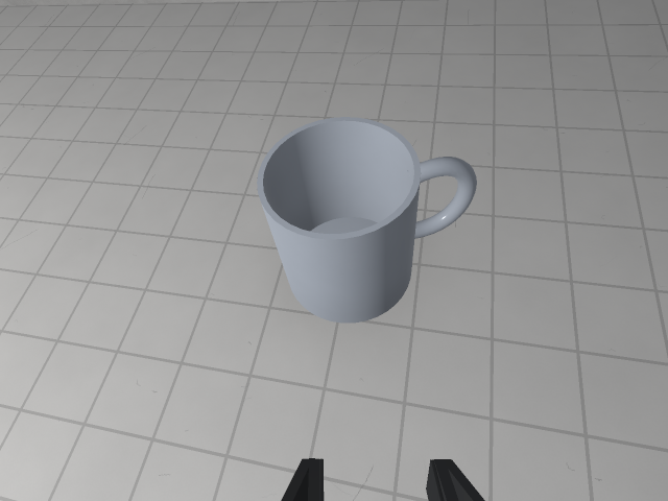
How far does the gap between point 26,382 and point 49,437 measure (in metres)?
0.04

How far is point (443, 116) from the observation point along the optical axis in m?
0.36

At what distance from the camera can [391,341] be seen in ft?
0.87

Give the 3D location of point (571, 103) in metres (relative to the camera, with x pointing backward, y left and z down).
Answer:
(-0.359, -0.180, -0.111)

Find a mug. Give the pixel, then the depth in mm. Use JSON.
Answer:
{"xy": [348, 196], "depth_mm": 296}

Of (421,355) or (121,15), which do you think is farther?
(121,15)

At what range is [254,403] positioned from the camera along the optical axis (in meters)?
0.25

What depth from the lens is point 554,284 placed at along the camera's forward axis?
0.911 feet

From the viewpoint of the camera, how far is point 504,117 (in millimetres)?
358

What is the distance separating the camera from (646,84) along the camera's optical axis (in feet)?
1.19

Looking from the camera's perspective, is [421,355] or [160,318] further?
[160,318]

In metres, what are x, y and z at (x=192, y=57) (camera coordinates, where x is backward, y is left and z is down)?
(-0.445, 0.139, -0.189)

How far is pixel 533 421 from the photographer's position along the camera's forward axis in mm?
237

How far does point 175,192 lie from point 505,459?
0.28 meters

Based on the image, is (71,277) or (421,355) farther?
(71,277)

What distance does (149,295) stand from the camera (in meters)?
0.30

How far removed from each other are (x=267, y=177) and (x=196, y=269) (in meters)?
0.10

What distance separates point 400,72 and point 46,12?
0.44 m
